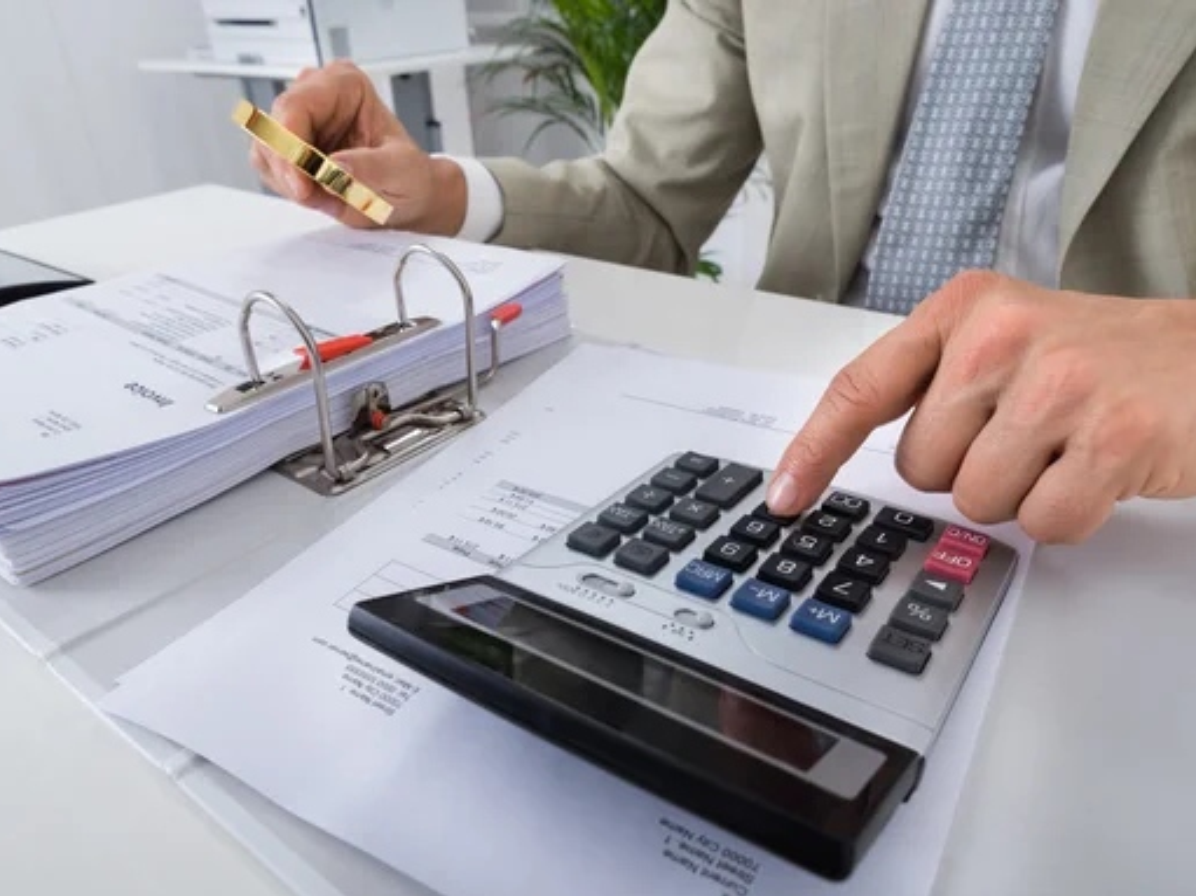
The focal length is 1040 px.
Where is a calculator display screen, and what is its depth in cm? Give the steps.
Location: (628, 674)
Endpoints: (436, 600), (829, 749)
Apparent size = √((829 − 436)² + (749 − 600)²) = 420 px
Real size ≈ 10.1 cm
Depth = focal length × real size / apparent size = 1040 × 10.1 / 420 = 25.0 cm
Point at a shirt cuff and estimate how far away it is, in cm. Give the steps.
Location: (478, 202)
Endpoints: (471, 160), (487, 242)
Apparent size = √((487 − 471)² + (242 − 160)²) = 84 px
Real size ≈ 5.1 cm
Depth = focal length × real size / apparent size = 1040 × 5.1 / 84 = 63.1 cm
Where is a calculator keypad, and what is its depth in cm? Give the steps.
Location: (792, 560)
Endpoints: (600, 513), (960, 602)
Apparent size = √((960 − 600)² + (602 − 513)²) = 371 px
Real size ≈ 10.9 cm
Depth = focal length × real size / apparent size = 1040 × 10.9 / 371 = 30.6 cm
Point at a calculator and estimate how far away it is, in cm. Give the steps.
Location: (724, 649)
Endpoints: (349, 621), (967, 667)
Apparent size = √((967 − 349)² + (667 − 621)²) = 620 px
Real size ≈ 15.9 cm
Depth = focal length × real size / apparent size = 1040 × 15.9 / 620 = 26.7 cm
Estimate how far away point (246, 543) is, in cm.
35.1
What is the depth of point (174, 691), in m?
0.284
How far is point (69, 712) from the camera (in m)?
0.284
